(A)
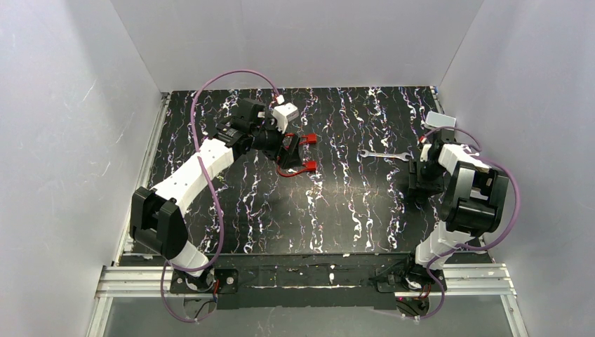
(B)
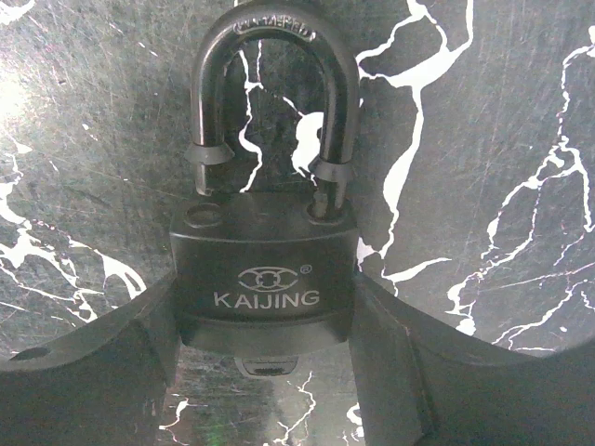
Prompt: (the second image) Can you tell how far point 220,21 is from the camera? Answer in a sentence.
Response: I'd say 8.9 cm.

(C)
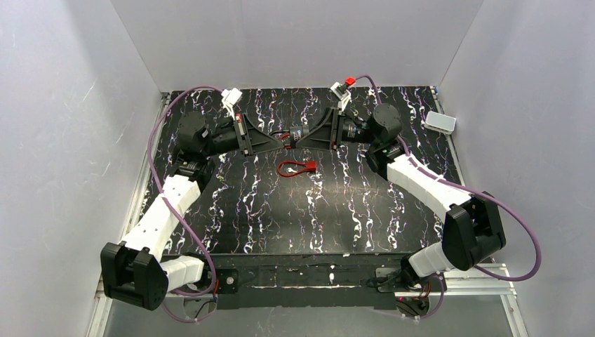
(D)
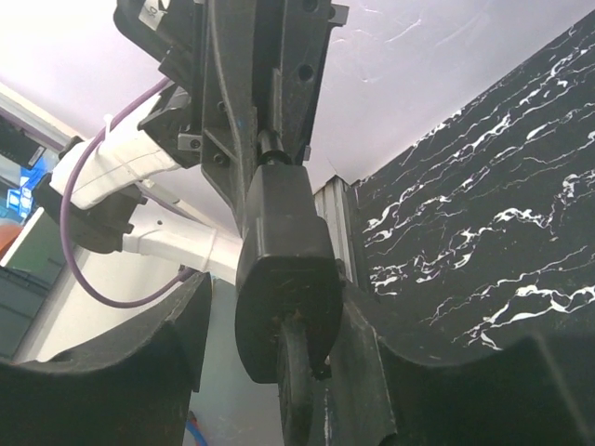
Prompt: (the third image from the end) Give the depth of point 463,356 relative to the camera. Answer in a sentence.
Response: Point 463,356 sits about 6.9 cm away.

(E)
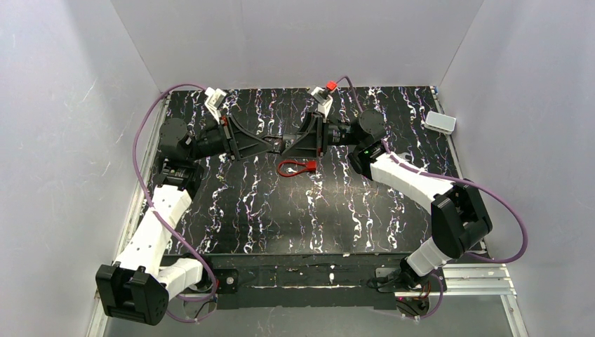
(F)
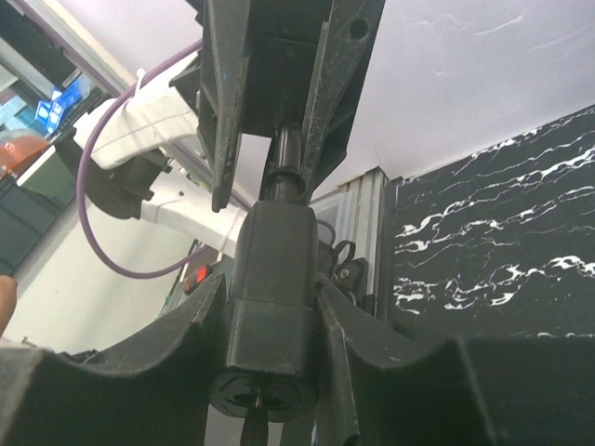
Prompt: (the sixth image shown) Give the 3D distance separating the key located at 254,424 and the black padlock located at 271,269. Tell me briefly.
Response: 3.8 cm or so.

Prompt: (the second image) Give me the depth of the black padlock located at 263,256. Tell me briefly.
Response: Around 11.1 cm.

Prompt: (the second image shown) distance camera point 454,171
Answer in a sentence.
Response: I'd estimate 12.4 cm.

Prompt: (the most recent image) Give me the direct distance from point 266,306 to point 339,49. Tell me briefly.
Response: Around 10.3 cm, point to point.

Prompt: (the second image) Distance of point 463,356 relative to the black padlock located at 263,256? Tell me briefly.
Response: Roughly 5.8 cm.

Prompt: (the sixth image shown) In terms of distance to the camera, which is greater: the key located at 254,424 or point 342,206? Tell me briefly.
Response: Farther: point 342,206

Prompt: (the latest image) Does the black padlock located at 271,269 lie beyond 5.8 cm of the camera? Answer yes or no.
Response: yes

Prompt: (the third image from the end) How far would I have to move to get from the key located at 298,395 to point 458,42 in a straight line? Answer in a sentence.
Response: The distance is about 70.5 cm.

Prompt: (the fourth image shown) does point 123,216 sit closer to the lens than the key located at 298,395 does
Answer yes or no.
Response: no

